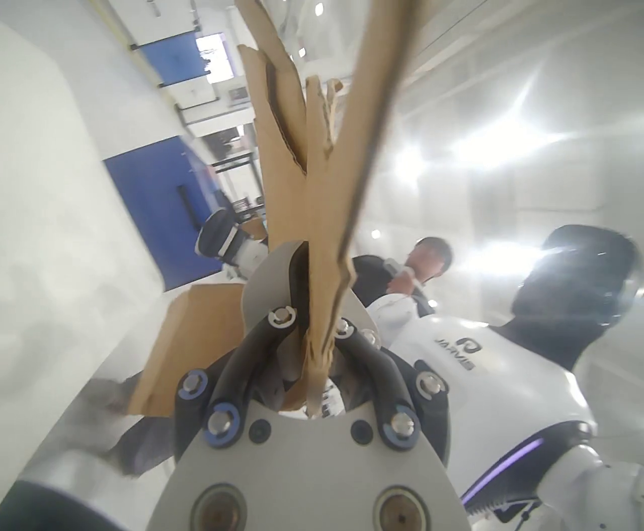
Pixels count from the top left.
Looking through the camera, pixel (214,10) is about 4601 mm away.
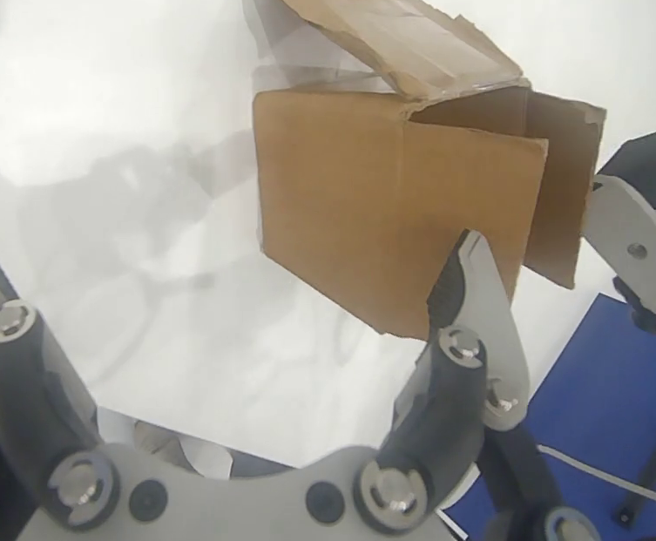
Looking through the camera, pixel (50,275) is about 146 mm away.
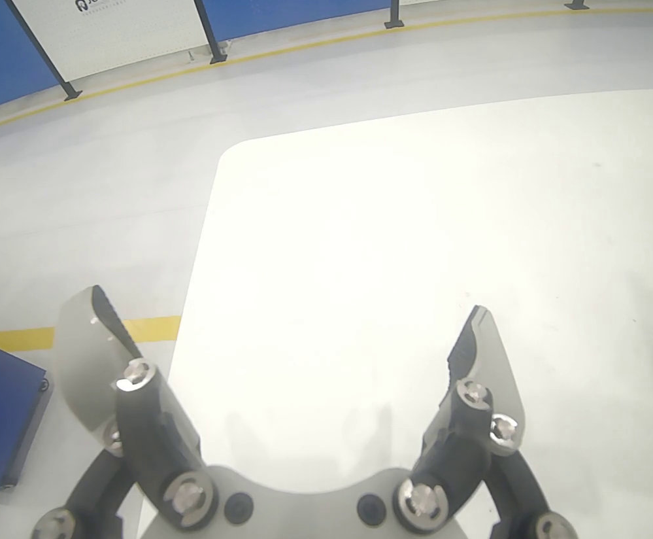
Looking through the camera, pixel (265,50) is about 2716 mm away.
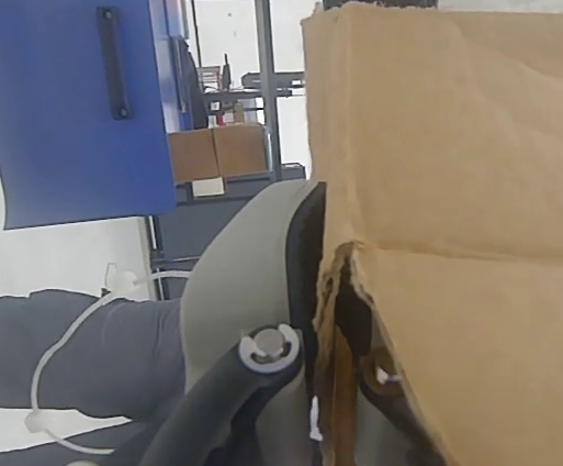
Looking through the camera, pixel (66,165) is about 721 mm away.
